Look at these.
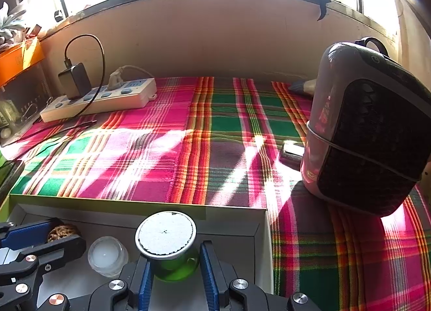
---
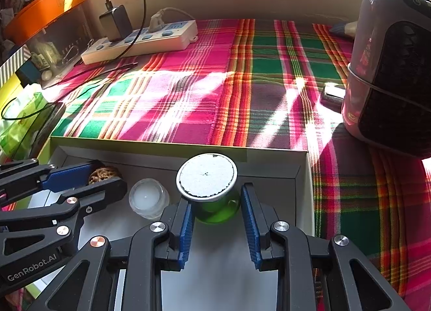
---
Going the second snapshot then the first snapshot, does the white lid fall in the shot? Yes
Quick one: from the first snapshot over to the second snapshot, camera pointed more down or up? Down
